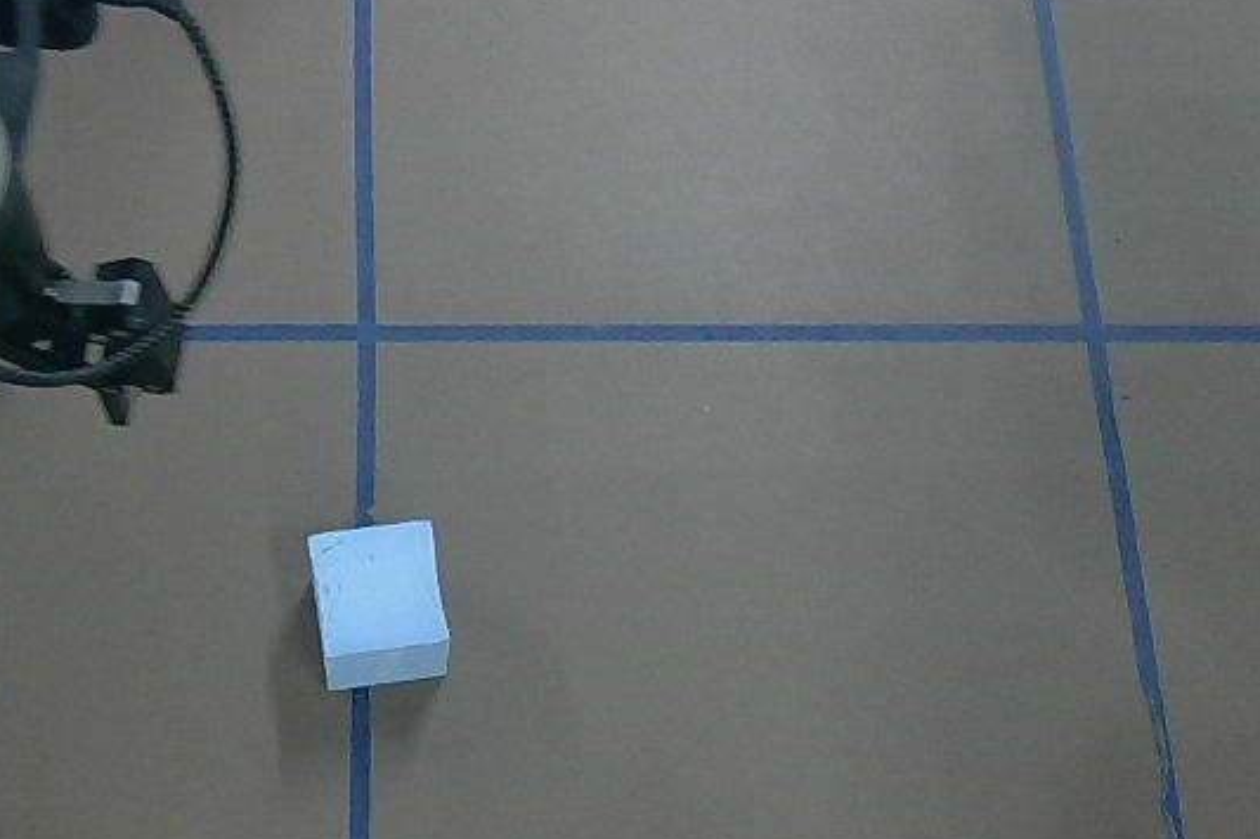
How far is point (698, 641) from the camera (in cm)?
84.2
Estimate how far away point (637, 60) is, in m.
0.969
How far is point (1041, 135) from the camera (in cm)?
94.6
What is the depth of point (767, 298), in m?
0.907
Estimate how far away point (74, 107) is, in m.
0.946
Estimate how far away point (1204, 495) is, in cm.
86.8
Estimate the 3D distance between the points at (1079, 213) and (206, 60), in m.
0.506
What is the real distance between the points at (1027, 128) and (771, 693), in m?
0.379
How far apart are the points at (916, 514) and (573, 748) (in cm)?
22.2
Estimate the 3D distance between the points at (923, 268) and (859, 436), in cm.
11.2
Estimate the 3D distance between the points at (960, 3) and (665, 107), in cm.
19.7
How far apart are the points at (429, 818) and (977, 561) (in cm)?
31.5
